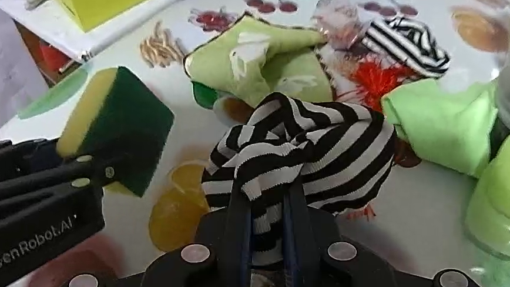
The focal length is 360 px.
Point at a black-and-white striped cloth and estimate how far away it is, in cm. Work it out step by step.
Position in the image: (338, 148)
Edges: (257, 106), (335, 213)
Apparent span = sqrt((335 - 257)**2 + (213 - 106)**2) = 132 px
Physical span ~ 4.9 cm
Distance = focal length * physical span / apparent span = 360 * 4.9 / 132 = 13.4 cm
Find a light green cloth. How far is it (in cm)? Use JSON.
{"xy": [445, 130], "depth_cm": 20.3}
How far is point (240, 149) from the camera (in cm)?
12.4
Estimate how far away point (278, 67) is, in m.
0.30
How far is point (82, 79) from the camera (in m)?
0.35
